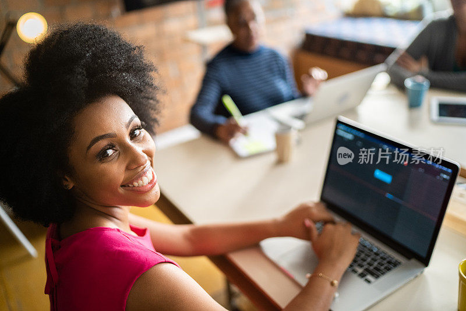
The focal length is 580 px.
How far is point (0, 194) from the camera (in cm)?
121.4
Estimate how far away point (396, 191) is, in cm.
130.0
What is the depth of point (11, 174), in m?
1.182
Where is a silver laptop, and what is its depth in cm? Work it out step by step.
Position in the image: (328, 98)
Opposite edges: (278, 120), (385, 68)
Size in the image = sqrt((385 - 278)**2 + (120 - 68)**2) = 119 px
Physical size ~ 38.9 cm
Distance from the camera = focal length * physical size / size in the image = 580 * 38.9 / 119 = 189.6 cm
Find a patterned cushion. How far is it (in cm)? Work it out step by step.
Position in the image: (359, 38)
Opposite edges: (303, 42), (414, 34)
Size in the image = sqrt((414 - 303)**2 + (42 - 34)**2) = 111 px
Physical size ~ 62.1 cm
Distance from the camera = focal length * physical size / size in the image = 580 * 62.1 / 111 = 324.5 cm
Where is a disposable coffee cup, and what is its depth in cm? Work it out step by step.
Position in the image: (285, 144)
Opposite edges: (283, 162), (287, 127)
Size in the image = sqrt((287 - 283)**2 + (162 - 127)**2) = 35 px
Physical size ~ 10.4 cm
Distance from the camera = focal length * physical size / size in the image = 580 * 10.4 / 35 = 172.3 cm
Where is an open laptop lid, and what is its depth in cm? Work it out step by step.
Position in the image: (389, 187)
Opposite edges: (333, 142), (439, 229)
Size in the image = sqrt((439 - 333)**2 + (229 - 142)**2) = 137 px
Physical size ~ 31.3 cm
Distance from the camera = focal length * physical size / size in the image = 580 * 31.3 / 137 = 132.5 cm
